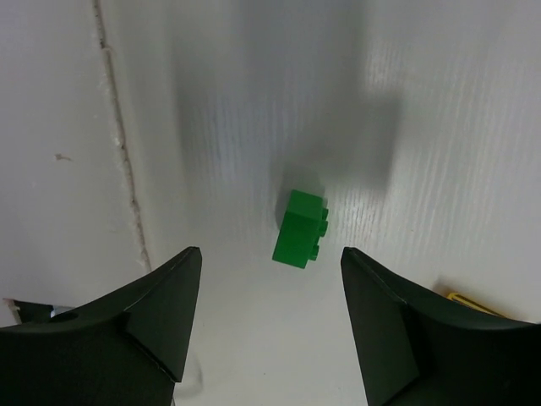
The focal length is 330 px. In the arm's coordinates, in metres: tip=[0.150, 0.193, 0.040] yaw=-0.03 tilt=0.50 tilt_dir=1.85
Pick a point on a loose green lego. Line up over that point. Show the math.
Loose green lego: pixel (300, 228)
Where the gripper would land: (279, 228)
Gap right in the picture ~ 0.011 m
Gap up in the picture ~ 0.001 m
Picture right, in the arm's axes = (cos(yaw), sin(yaw)) = (cos(-0.03), sin(-0.03)) = (1.000, -0.030)
Picture up, in the arm's axes = (-sin(yaw), cos(yaw)) = (0.030, 1.000)
Move = gap right * picture right + gap up * picture up = 0.011 * (1.000, -0.030) + 0.001 * (0.030, 1.000) = (0.011, 0.001) m
Goal = tip + move = (0.150, 0.193) + (0.011, 0.001) = (0.161, 0.194) m
Length of the move = sqrt(0.011**2 + 0.001**2) = 0.011 m
Lined up before the move (within 0.02 m)? 0.011 < 0.02, so yes
